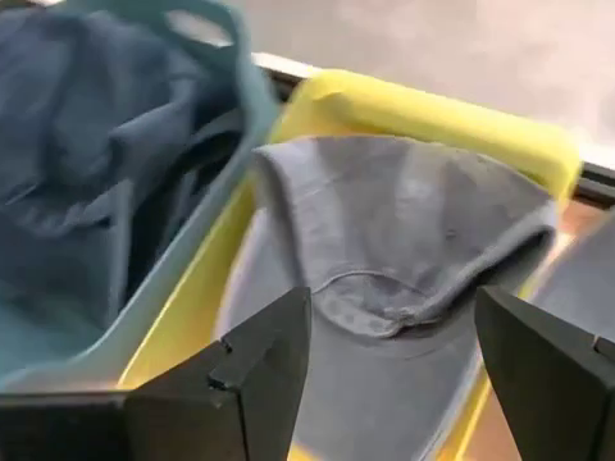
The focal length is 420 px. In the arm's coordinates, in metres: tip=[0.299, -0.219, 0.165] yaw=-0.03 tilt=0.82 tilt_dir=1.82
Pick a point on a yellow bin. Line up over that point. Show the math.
Yellow bin: at (346, 103)
Spot straight below the gripper: (446, 358)
Offset right in the picture ≈ -0.058 m
Offset up in the picture ≈ 0.185 m
Picture right, in the arm's axes = (cos(yaw), sin(yaw)) = (cos(-0.03), sin(-0.03)) = (1.000, -0.030)
Picture up, in the arm's axes = (-sin(yaw), cos(yaw)) = (0.030, 1.000)
Move = offset right * picture right + offset up * picture up = -0.058 * (1.000, -0.030) + 0.185 * (0.030, 1.000) = (-0.052, 0.187) m
Goal = tip + move = (0.299, -0.219) + (-0.052, 0.187) = (0.247, -0.032) m
Distance to move = sqrt((-0.052)^2 + 0.187^2) = 0.194 m
Lined up before moving (within 0.02 m)? 0.194 >= 0.02, so no
